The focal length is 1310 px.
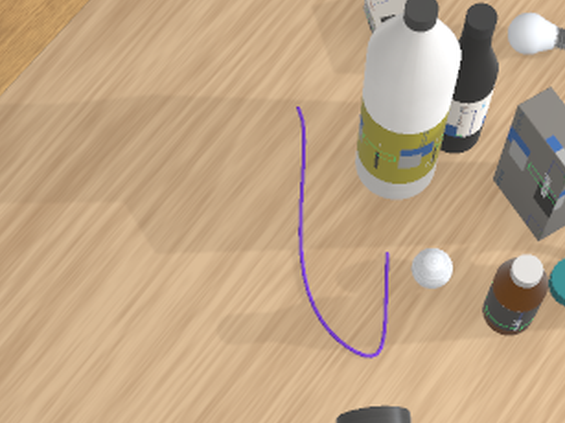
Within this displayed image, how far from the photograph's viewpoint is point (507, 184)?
1.402 metres

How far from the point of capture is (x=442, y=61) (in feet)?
3.930

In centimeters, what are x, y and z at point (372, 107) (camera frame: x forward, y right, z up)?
(127.0, 8.7, 10.0)

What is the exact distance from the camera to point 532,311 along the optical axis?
4.265 feet

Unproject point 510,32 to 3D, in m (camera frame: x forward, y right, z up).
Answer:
(1.470, 0.255, 0.201)

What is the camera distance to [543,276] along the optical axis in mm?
1281

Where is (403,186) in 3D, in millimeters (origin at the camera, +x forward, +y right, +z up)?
(1393, 129, 26)

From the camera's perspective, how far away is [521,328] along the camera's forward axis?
1.342m

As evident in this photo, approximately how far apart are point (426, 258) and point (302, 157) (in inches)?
7.42

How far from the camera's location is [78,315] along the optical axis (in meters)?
1.371

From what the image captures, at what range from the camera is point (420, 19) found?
45.32 inches

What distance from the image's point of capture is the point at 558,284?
136.2cm

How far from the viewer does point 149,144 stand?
145.1 centimetres
